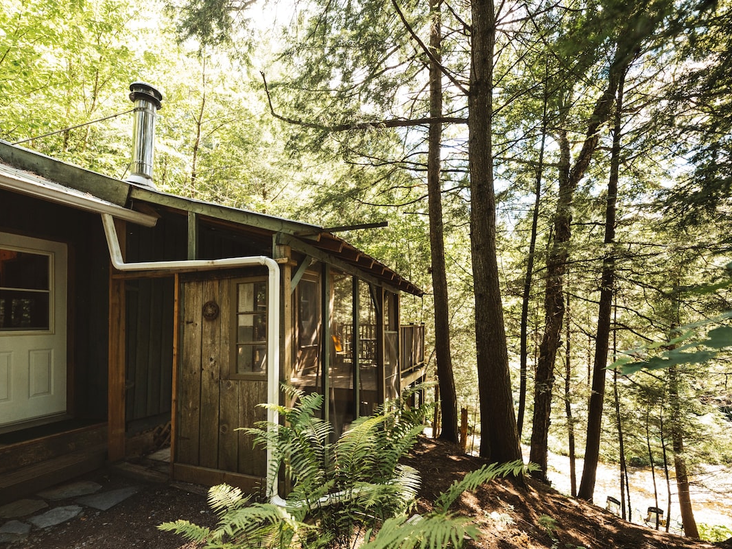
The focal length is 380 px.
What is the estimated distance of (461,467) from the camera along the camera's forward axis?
541cm

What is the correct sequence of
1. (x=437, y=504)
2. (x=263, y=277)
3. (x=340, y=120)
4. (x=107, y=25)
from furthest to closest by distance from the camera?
(x=107, y=25), (x=340, y=120), (x=263, y=277), (x=437, y=504)

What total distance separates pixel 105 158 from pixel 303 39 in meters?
5.46

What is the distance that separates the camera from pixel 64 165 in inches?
158

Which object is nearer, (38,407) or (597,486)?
(38,407)

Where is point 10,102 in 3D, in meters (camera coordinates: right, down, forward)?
(-6.66, -3.22, 6.97)

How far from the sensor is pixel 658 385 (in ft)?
25.2

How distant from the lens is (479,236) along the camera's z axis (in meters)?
4.93

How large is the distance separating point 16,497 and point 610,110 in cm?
817

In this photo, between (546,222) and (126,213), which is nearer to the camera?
(126,213)

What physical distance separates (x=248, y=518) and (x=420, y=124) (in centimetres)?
508

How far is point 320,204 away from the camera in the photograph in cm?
754

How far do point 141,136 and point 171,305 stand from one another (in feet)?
7.28

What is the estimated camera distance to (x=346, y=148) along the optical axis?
6.31 metres

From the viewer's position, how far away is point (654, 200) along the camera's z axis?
16.1ft

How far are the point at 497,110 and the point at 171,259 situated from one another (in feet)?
17.1

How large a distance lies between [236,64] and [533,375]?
8.41 meters

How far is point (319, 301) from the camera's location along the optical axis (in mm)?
8330

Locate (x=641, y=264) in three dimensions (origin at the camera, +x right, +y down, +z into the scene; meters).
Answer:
(3.92, -0.14, 5.52)

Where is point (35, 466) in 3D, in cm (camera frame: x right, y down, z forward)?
(-319, 186, 360)

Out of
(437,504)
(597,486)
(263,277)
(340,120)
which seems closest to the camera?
(437,504)

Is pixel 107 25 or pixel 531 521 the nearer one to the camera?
pixel 531 521

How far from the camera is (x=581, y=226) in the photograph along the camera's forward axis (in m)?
7.36
